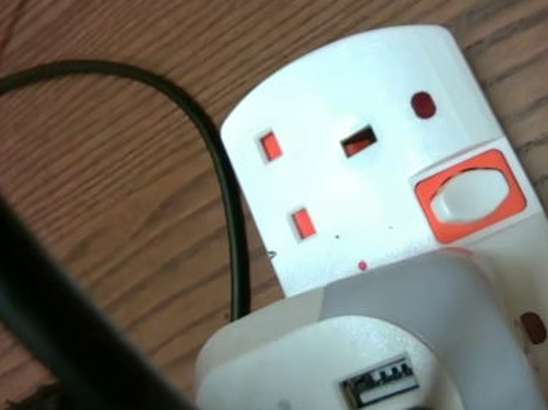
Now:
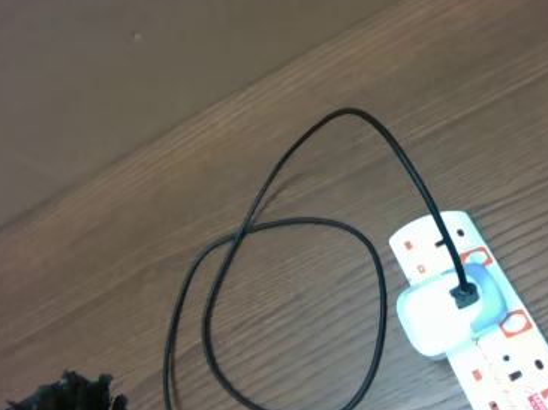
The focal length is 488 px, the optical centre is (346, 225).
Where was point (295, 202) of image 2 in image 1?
[61, 19]
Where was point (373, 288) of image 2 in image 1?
[218, 240]
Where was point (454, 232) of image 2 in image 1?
[403, 106]
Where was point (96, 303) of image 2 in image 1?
out of view
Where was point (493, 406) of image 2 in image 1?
out of view
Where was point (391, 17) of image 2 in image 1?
out of view
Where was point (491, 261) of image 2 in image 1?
[522, 201]
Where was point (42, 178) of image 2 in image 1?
out of view
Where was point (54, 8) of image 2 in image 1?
out of view
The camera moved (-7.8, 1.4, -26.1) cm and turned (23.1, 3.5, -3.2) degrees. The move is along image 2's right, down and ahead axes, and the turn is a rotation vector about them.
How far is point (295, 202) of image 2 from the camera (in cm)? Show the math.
In image 1: (61, 19)
Lens distortion: small
Corrected for the turn = (61, 19) rotated by (-23.1, -3.5, 3.2) degrees = (53, 208)
Parallax in x = 53 - 295 = -242 px
Pixels from centre = 53 - 346 = -293 px
Depth = (focal length · move right - pixels from centre · move ahead) / parallax = (488 · (-7.8) - (-293) · (-26.1)) / (-242) = (-3806.4 - 7647.3) / (-242) = -11453.7 / (-242) = 47.3 cm
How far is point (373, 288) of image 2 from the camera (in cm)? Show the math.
In image 1: (218, 240)
Lens distortion: small
Corrected for the turn = (218, 240) rotated by (-23.1, -3.5, 3.2) degrees = (164, 444)
Parallax in x = 164 - 373 = -209 px
Pixels from centre = 164 - 346 = -182 px
Depth = (focal length · move right - pixels from centre · move ahead) / parallax = (488 · (-7.8) - (-182) · (-26.1)) / (-209) = (-3806.4 - 4750.2) / (-209) = -8556.6 / (-209) = 40.9 cm
